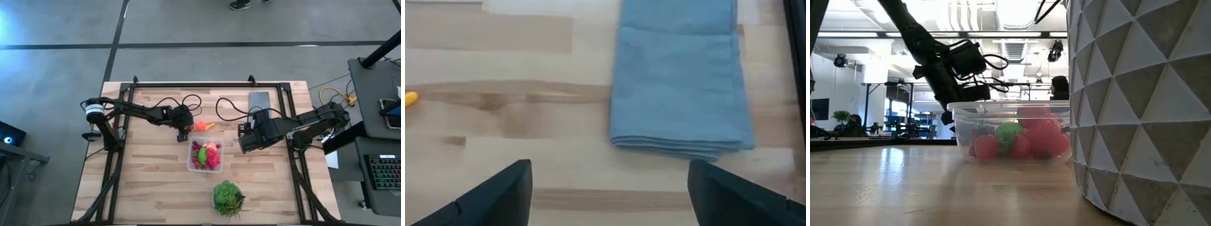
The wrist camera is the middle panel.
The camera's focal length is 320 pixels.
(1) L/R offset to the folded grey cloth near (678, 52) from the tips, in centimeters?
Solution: right 7.8cm
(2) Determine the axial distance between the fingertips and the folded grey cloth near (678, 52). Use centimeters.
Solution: 22.7cm
